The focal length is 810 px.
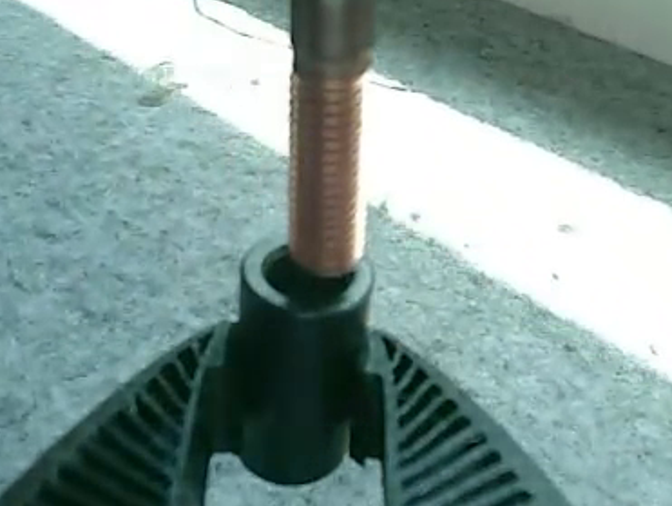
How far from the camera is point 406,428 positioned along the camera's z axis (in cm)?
10.1

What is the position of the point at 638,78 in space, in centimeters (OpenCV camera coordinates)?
(16.1, -9.3, 42.9)

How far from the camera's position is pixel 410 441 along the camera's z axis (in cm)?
9.9

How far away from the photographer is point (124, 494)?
0.089m

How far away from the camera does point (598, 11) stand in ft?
1.492

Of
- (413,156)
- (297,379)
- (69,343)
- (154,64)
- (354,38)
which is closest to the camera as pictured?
(354,38)

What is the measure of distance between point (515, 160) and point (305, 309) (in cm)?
27.5

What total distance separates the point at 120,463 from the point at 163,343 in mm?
174

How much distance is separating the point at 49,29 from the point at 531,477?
0.371 m

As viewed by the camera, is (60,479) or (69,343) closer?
(60,479)

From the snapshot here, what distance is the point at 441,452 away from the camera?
0.097 metres

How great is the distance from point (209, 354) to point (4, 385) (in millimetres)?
157

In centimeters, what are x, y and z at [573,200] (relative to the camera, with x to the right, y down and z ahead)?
(10.1, -2.2, 34.5)

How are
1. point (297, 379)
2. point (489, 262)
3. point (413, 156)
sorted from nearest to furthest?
1. point (297, 379)
2. point (489, 262)
3. point (413, 156)

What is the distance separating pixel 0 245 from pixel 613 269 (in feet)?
0.742

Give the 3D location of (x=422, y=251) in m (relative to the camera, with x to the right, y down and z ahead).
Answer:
(0.033, -0.001, 0.311)

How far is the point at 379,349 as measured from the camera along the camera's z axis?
117mm

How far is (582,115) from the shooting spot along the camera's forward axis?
0.396m

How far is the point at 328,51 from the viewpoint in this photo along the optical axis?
88 mm

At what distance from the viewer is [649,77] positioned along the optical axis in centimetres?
43.0

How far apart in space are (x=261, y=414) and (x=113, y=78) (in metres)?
0.293

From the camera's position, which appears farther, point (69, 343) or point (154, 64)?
point (154, 64)

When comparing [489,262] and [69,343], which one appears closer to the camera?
[69,343]
